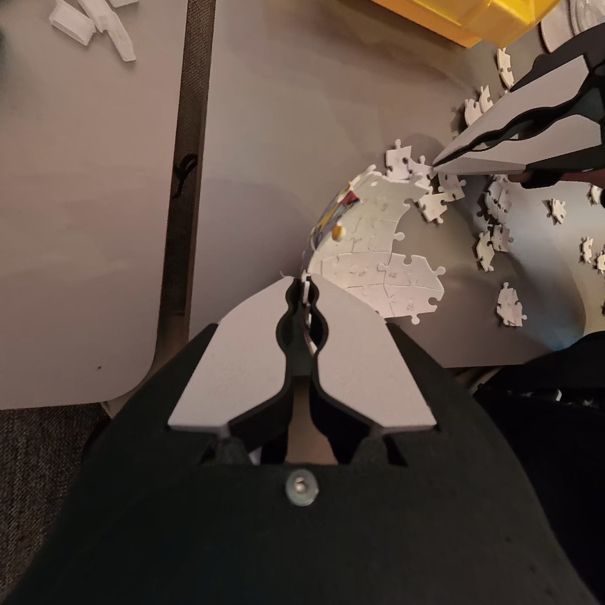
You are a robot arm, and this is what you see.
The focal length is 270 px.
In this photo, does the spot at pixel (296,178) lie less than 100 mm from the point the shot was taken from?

No.

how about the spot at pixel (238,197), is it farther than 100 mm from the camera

Yes.

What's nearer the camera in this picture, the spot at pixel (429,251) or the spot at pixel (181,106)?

The spot at pixel (181,106).

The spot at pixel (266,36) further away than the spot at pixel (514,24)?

No.

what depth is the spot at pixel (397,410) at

Roughly 67 mm.

